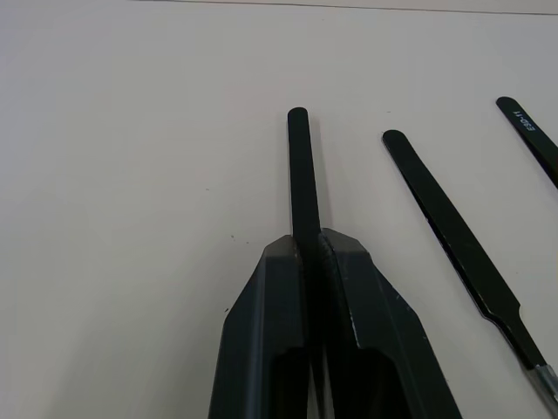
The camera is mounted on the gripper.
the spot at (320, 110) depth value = 0.139 m
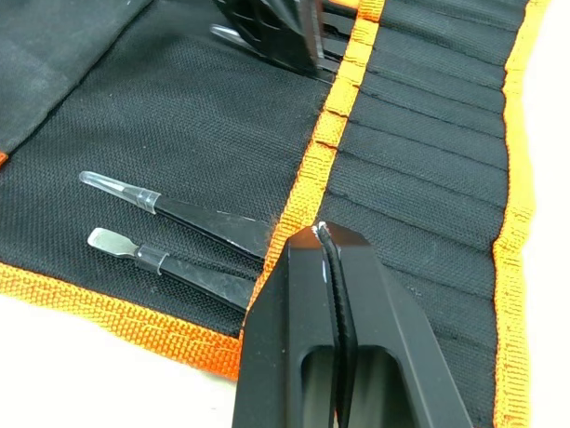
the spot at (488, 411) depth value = 0.089 m
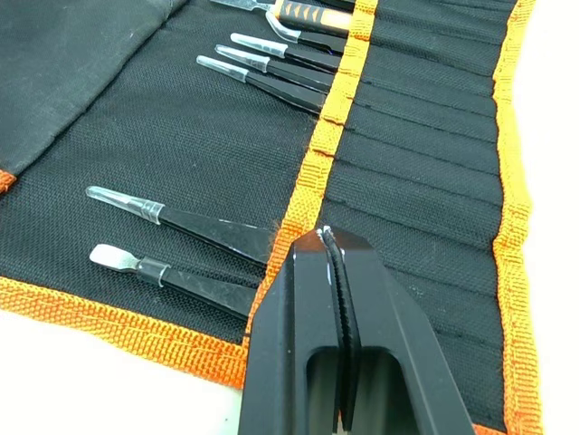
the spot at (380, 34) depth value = 0.155 m
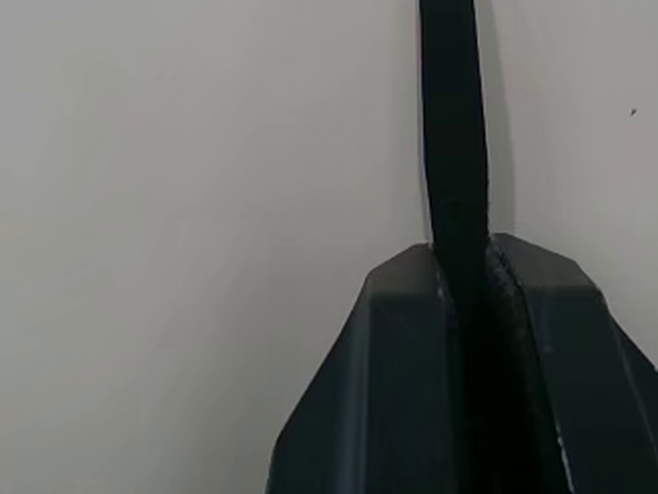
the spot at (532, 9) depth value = 0.119 m
